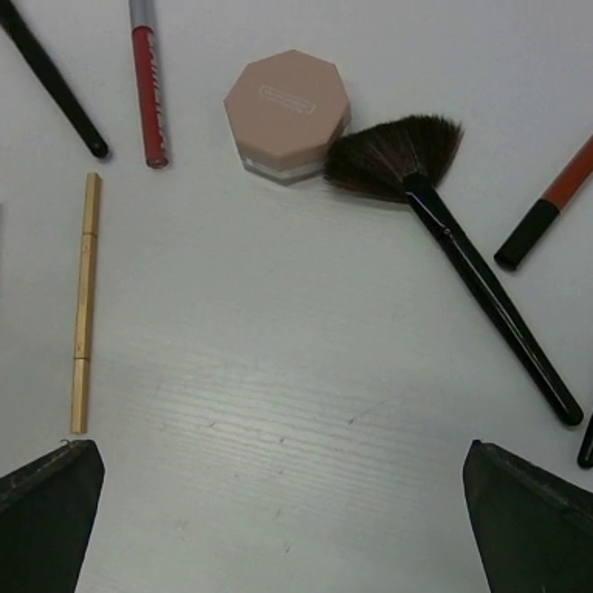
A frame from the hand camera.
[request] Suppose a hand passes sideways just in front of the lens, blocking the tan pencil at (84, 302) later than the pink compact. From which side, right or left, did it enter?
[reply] right
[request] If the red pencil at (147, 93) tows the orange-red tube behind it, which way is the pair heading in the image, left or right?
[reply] left
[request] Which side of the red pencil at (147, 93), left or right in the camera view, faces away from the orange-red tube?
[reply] left
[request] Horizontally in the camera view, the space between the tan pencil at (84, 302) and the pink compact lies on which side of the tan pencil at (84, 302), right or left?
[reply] right
